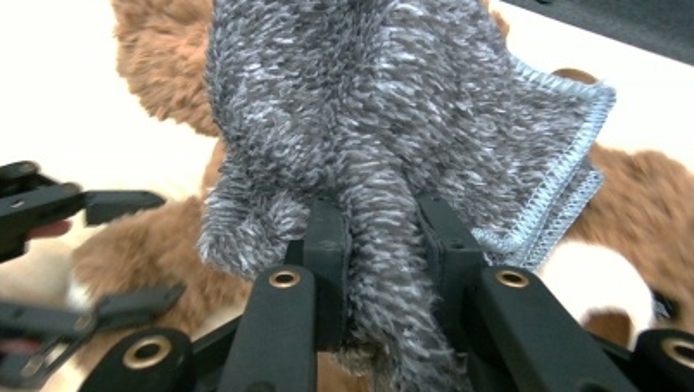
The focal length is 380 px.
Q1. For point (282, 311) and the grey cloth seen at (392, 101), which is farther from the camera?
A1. The grey cloth seen at (392, 101).

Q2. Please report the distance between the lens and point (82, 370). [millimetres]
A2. Approx. 202 mm.

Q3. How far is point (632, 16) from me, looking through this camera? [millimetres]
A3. Approx. 1438 mm.

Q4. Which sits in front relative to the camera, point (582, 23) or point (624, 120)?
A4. Point (624, 120).

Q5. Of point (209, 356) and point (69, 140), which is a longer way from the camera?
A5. Point (69, 140).

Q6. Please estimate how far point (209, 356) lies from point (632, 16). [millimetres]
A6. Approx. 1912 mm.

